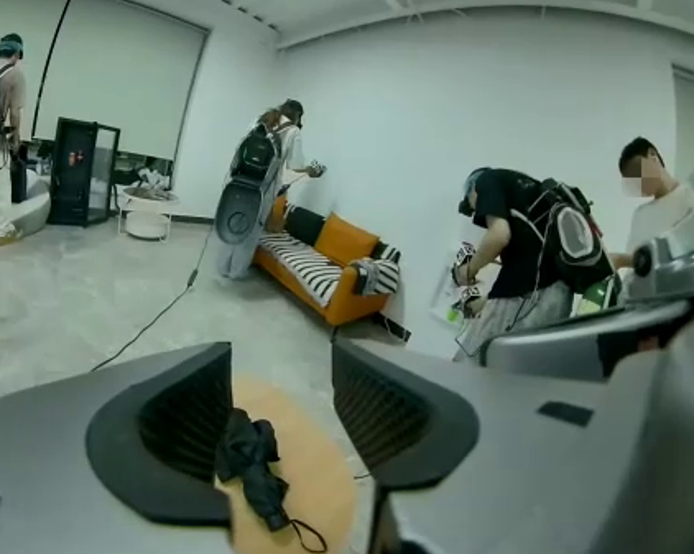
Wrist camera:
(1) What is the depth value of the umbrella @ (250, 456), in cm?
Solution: 37.8 cm
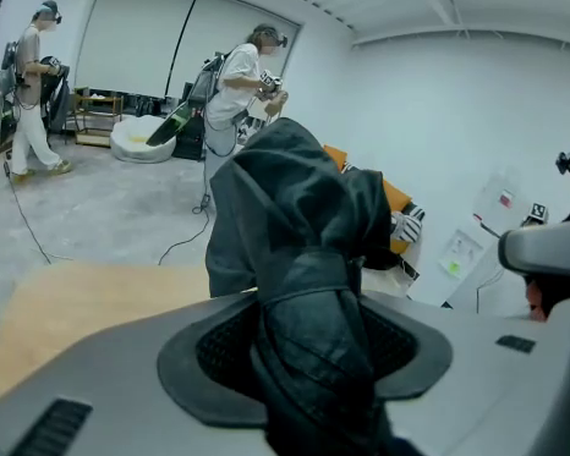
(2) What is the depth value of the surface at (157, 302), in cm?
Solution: 42.7 cm
